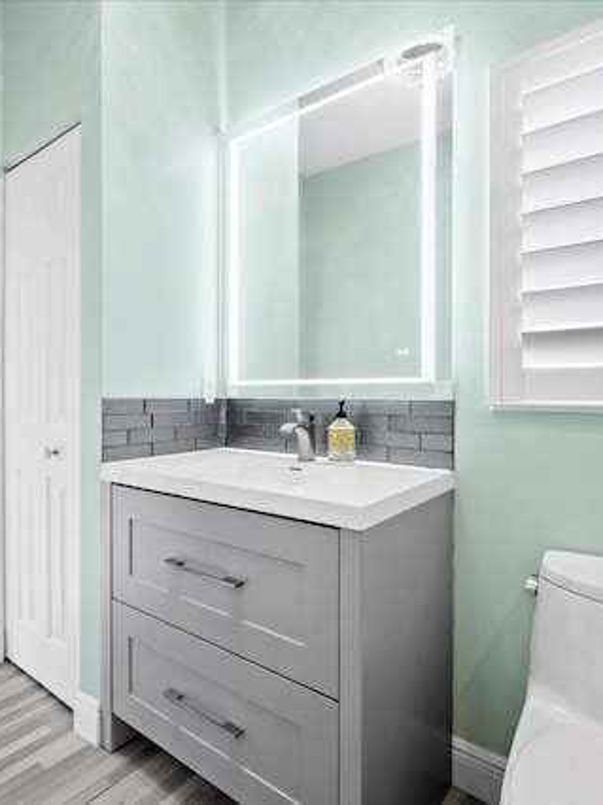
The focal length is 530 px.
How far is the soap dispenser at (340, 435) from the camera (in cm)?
167.1
